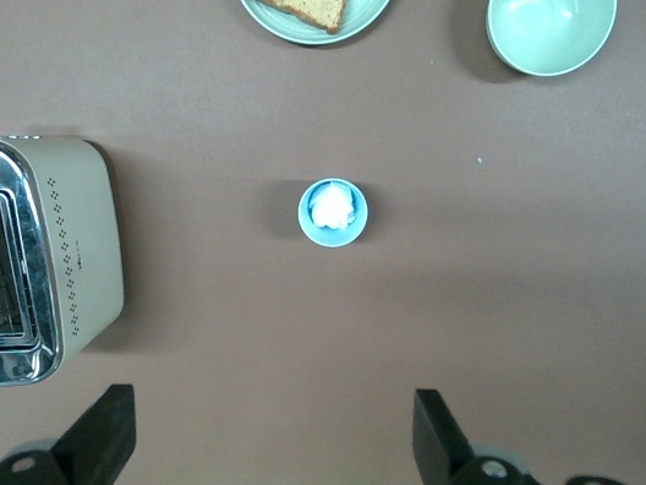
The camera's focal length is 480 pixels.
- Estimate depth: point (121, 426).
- 14.0 centimetres
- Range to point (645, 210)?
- 61.3 centimetres
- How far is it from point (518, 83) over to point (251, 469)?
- 63.8 centimetres
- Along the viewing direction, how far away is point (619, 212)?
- 61.3 centimetres
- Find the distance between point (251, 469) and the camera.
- 69.4 centimetres
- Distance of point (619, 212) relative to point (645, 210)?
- 3.2 centimetres
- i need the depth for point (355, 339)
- 65.1 centimetres
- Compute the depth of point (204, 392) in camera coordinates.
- 66.8 centimetres
